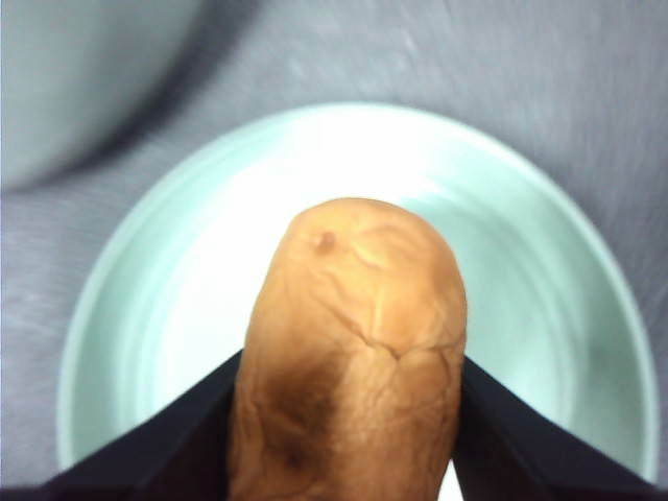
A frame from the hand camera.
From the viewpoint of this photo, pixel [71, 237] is 9.4 inches away.
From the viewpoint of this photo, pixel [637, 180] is 7.2 inches away.
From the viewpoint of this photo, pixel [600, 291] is 6.4 inches away.
